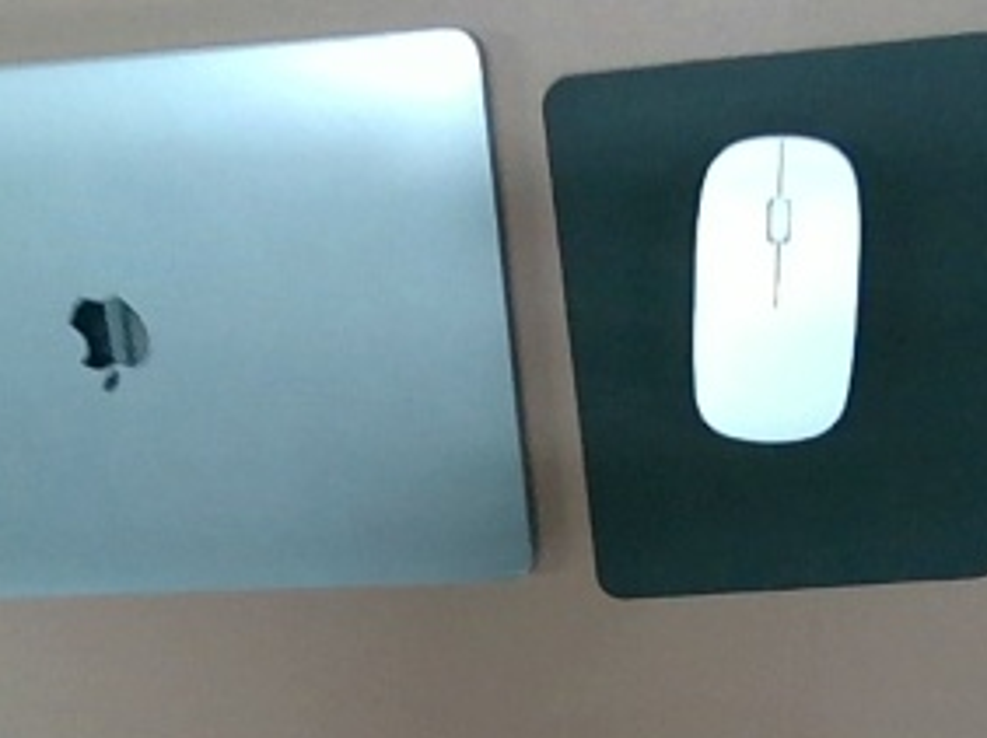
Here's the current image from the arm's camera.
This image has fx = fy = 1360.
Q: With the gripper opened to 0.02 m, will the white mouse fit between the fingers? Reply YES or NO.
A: NO
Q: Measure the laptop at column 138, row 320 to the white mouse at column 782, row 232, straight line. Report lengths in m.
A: 0.244 m
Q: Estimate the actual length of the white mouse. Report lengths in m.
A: 0.111 m
